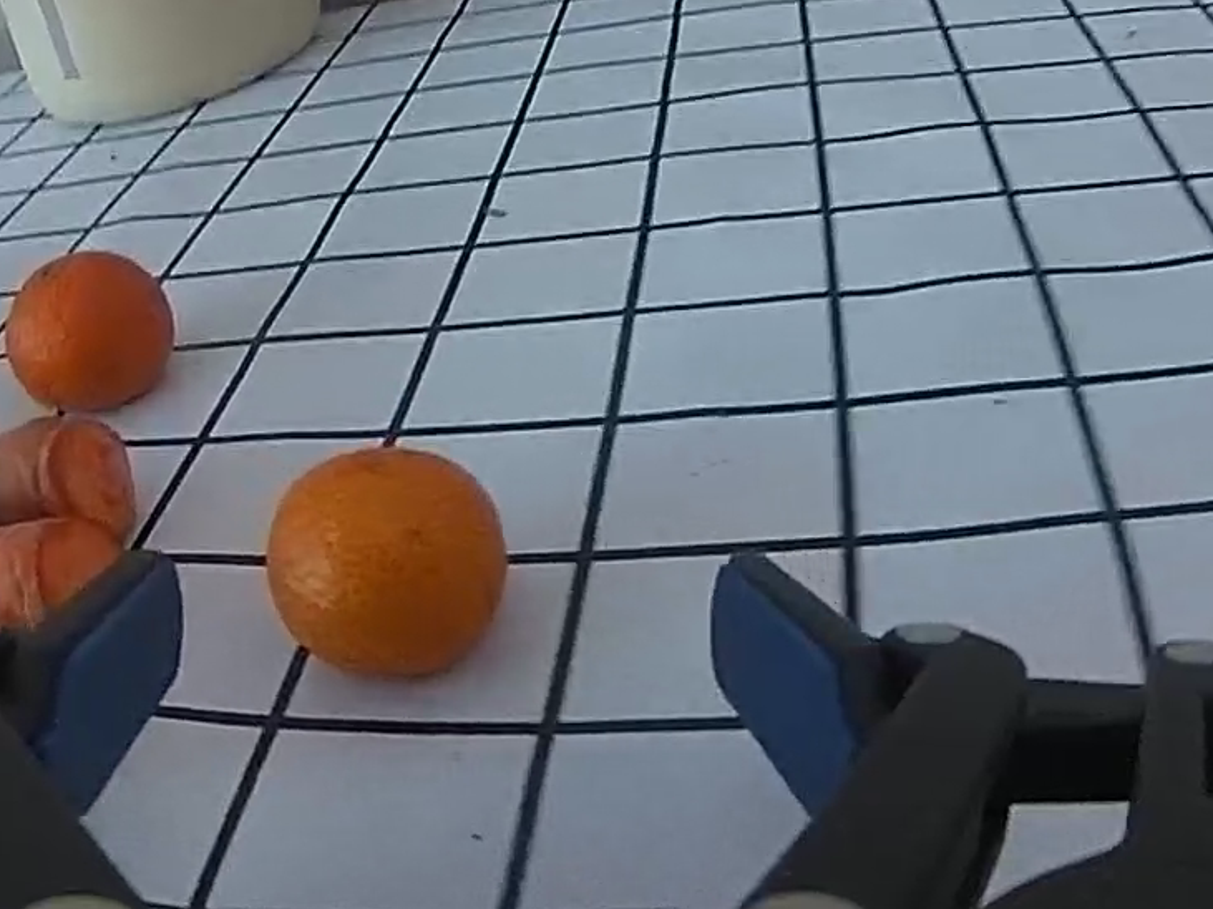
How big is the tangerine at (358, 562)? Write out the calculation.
Real span ≈ 3.9 cm
Opposite edges: (266, 562), (506, 562)
Span in pixels = 506 - 266 = 240 px
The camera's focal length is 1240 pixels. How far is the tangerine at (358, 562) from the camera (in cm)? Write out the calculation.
Distance = focal length · real span / span in pixels = 1240 · 3.9 / 240 = 20.1 cm
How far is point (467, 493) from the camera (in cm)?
19.7
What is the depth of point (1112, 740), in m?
0.079
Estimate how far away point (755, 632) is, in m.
0.116
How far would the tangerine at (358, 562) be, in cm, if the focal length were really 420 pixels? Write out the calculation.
Distance = focal length · real span / span in pixels = 420 · 3.9 / 240 = 6.8 cm
